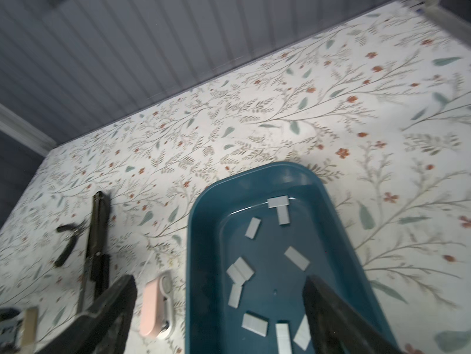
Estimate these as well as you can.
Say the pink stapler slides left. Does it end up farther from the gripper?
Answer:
yes
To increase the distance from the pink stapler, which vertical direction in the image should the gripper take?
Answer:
up
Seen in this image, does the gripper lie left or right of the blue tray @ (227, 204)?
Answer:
left
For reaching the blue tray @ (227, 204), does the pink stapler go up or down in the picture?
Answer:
up
